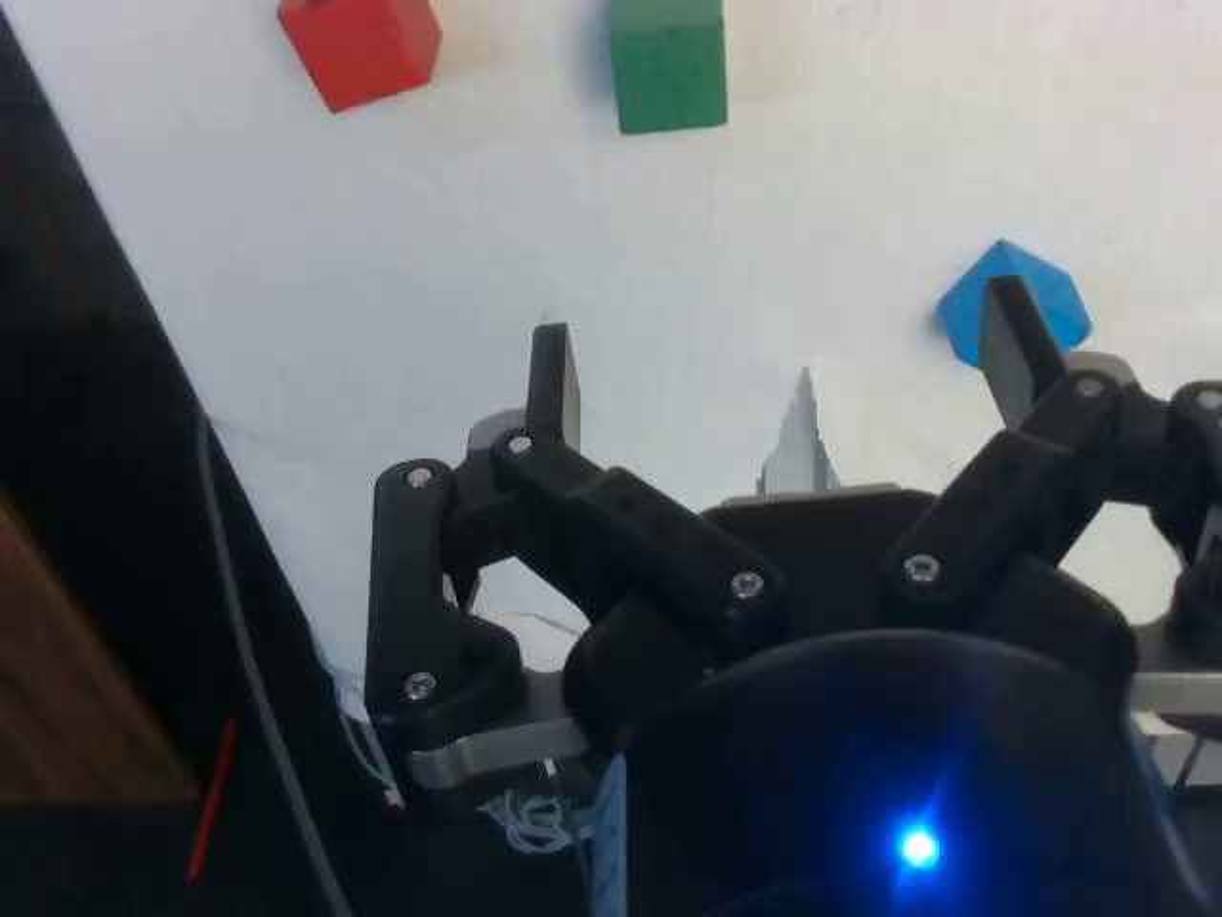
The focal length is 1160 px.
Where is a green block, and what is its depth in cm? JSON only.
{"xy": [671, 67], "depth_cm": 49.9}
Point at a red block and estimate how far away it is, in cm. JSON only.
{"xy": [358, 42], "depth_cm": 49.4}
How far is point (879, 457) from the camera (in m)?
0.733
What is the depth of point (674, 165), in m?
0.589
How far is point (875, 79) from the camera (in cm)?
55.3
